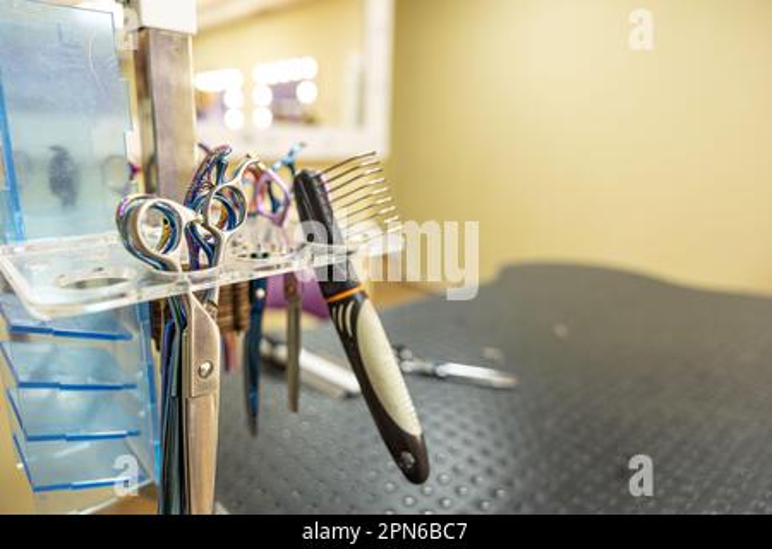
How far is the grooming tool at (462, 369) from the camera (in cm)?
84.6
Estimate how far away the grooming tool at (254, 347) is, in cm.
51.3
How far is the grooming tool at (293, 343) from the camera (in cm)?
51.4
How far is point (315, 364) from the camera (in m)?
0.796
